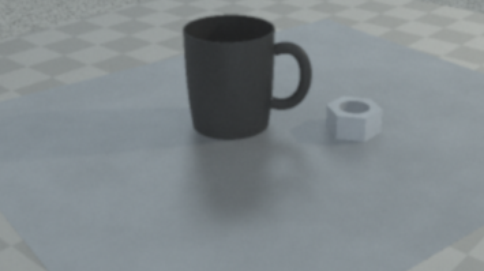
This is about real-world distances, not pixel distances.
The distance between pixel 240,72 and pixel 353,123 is 97 mm.
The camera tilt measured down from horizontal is 27 degrees.
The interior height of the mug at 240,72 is 75 mm.
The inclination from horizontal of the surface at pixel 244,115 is 85 degrees.
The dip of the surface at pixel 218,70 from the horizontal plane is 89 degrees.
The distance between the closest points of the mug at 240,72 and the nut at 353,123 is 18 mm.
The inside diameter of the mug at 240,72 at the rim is 69 mm.
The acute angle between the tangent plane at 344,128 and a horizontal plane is 90 degrees.
